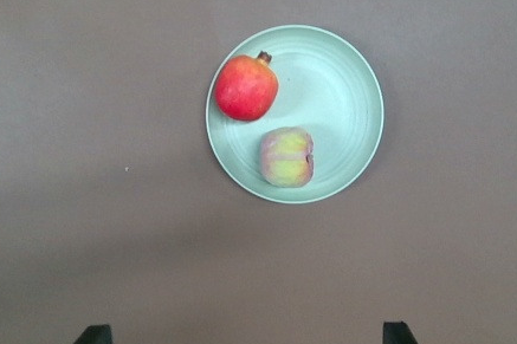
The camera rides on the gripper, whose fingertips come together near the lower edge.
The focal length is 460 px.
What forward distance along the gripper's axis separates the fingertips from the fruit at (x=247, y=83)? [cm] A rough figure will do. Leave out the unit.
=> 38
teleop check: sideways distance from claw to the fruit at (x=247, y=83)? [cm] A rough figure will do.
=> left: 2
